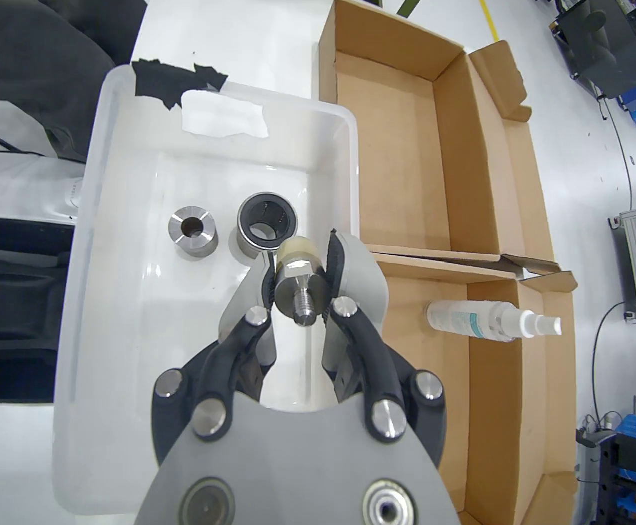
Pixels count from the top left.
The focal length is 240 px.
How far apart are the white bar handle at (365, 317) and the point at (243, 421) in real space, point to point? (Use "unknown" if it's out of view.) unknown
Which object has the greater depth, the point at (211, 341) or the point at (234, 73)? The point at (234, 73)
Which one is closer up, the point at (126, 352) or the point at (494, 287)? The point at (126, 352)
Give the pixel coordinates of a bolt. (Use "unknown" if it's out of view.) (295, 286)
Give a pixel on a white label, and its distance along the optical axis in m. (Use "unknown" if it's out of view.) (223, 114), 0.201m
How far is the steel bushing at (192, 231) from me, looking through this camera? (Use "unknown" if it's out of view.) 0.212m
